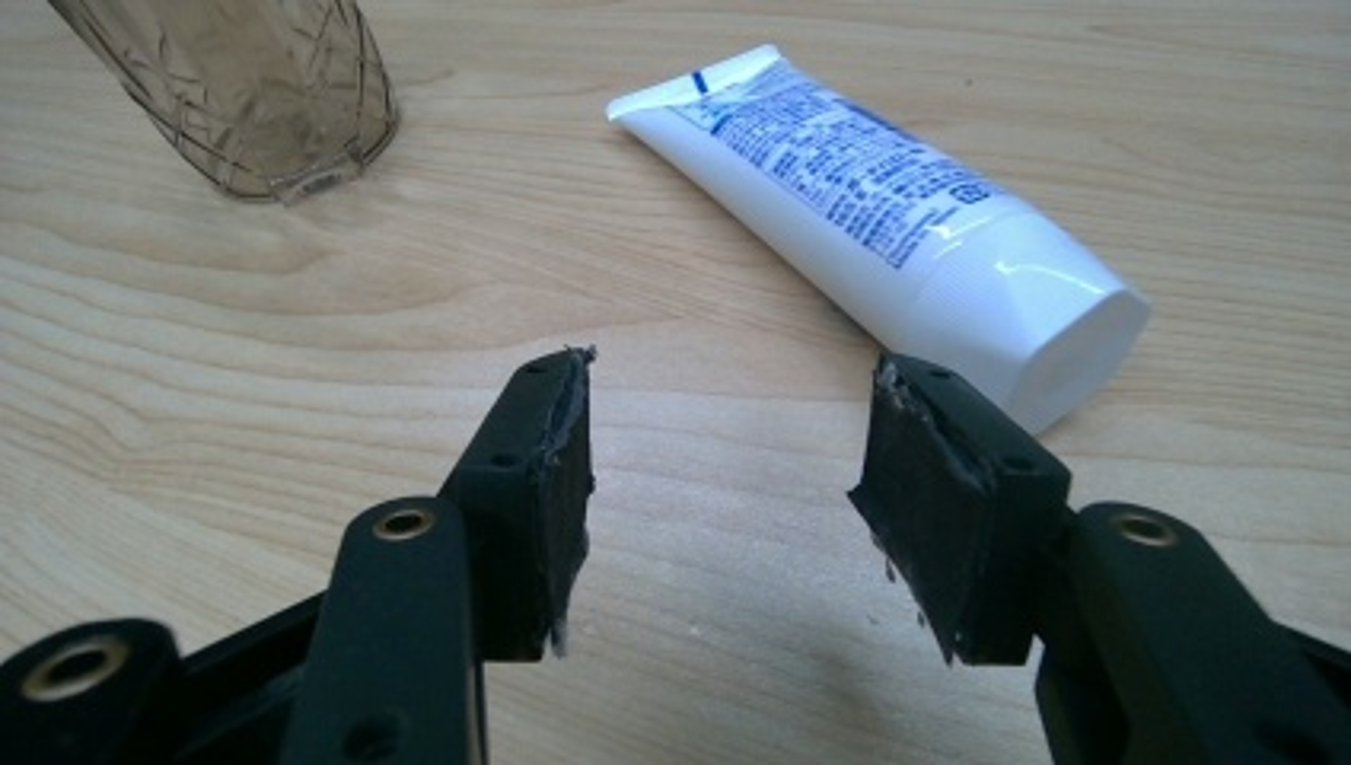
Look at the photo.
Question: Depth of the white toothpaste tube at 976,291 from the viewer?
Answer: 0.126 metres

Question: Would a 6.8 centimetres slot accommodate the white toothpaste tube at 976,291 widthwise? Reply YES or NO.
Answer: YES

